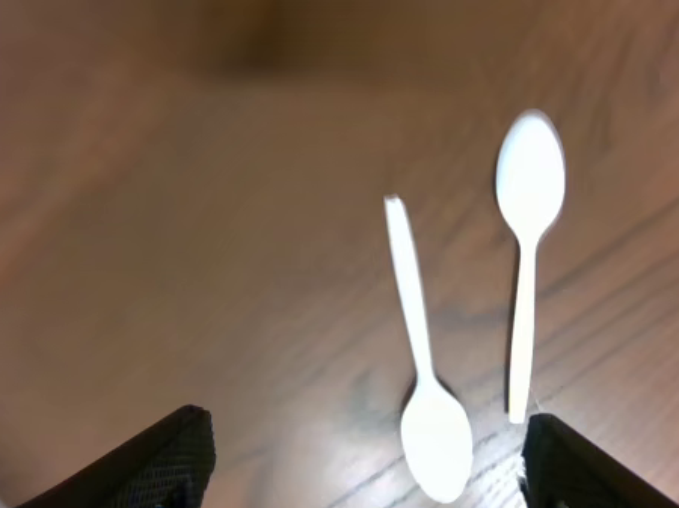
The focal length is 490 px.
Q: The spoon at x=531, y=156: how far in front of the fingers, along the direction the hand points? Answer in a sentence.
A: Projected onto the approach axis, the distance from the fingertips to the spoon at x=531, y=156 comes to 19.1 cm.
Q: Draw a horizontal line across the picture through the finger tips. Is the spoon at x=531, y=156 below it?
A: No.
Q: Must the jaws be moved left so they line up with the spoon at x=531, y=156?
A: no
